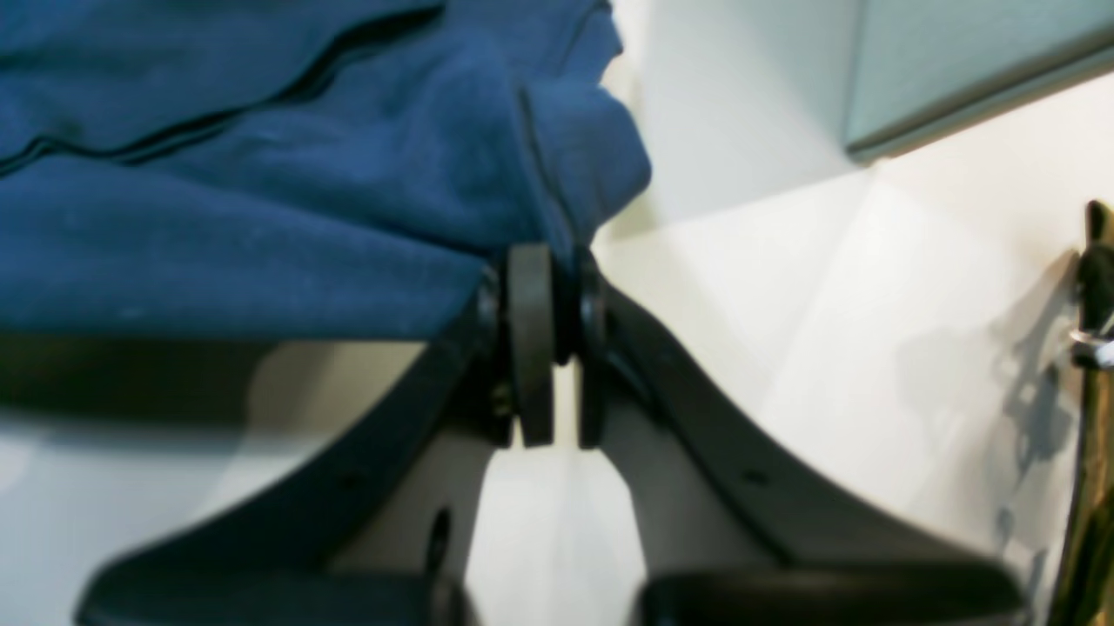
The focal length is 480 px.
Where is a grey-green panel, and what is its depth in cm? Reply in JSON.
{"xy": [975, 61], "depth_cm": 20.4}
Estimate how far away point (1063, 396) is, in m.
0.317
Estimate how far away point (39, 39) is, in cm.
16.0
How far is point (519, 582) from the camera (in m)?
0.208
